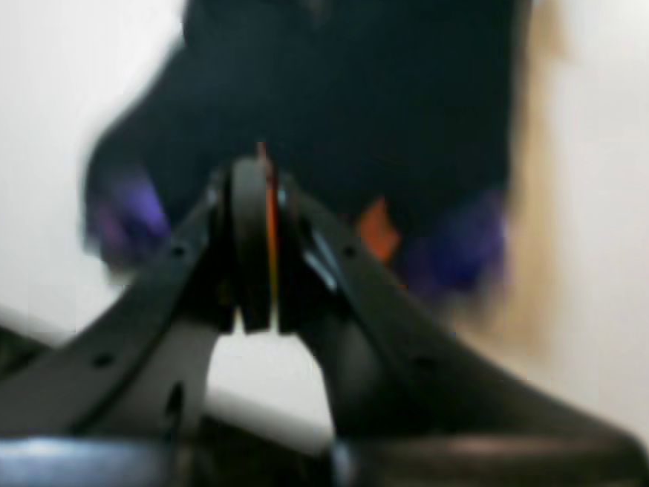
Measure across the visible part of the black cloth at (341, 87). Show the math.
Real size ≈ 21.4 cm
Edge pixels: (156, 79), (512, 96)
Apparent size = √((512 − 156)² + (96 − 79)²) = 356 px
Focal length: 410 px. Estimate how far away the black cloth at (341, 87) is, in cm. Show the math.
Depth = focal length × real size / apparent size = 410 × 21.4 / 356 = 24.6 cm
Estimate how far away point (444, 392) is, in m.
0.051
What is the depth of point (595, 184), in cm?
18.4
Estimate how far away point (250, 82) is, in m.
0.253
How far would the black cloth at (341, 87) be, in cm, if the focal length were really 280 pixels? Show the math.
Depth = focal length × real size / apparent size = 280 × 21.4 / 356 = 16.8 cm
